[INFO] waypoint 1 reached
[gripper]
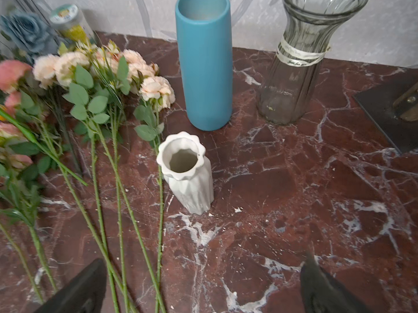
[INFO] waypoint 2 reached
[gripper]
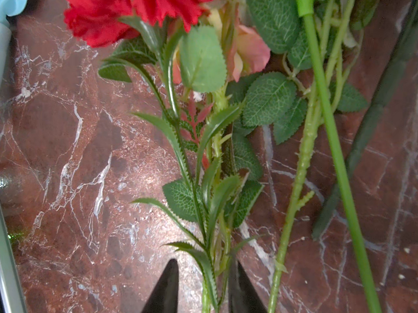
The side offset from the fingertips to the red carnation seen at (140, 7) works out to 0.024 m to the left.
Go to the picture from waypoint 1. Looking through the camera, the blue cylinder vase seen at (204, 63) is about 0.281 m away.
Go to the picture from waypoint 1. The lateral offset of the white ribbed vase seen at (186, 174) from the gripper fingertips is 0.018 m to the left.
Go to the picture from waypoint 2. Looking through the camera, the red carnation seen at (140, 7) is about 0.073 m away.
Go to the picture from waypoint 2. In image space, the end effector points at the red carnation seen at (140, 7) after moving up.
